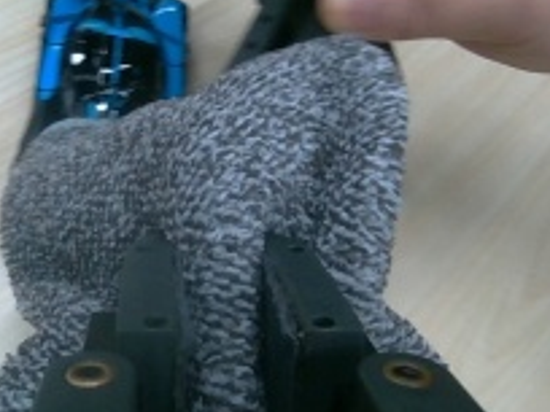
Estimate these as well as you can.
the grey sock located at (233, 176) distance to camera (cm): 9.5
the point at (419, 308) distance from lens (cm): 27.5
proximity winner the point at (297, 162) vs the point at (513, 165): point at (297, 162)
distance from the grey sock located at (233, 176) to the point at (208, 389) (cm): 3.4
